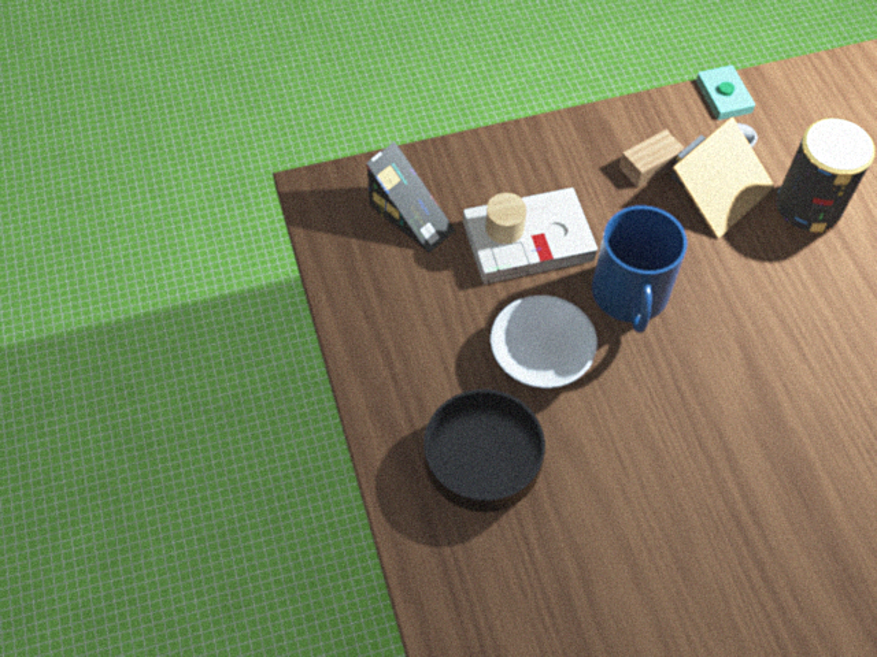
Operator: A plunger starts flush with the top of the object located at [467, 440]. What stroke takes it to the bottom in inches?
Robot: roughly 1 in
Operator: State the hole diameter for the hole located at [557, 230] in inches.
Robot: roughly 1 in
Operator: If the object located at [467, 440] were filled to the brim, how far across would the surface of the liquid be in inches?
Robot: roughly 4 in
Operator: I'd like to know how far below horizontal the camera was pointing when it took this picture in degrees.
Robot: roughly 59 deg
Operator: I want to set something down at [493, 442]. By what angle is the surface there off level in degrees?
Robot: roughly 0 deg
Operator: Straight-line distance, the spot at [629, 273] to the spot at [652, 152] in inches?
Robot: roughly 9 in
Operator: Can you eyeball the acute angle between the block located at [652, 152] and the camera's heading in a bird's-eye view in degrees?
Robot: roughly 56 deg
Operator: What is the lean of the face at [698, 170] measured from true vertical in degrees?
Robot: roughly 54 deg
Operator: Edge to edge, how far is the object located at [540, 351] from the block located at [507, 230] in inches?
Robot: roughly 2 in
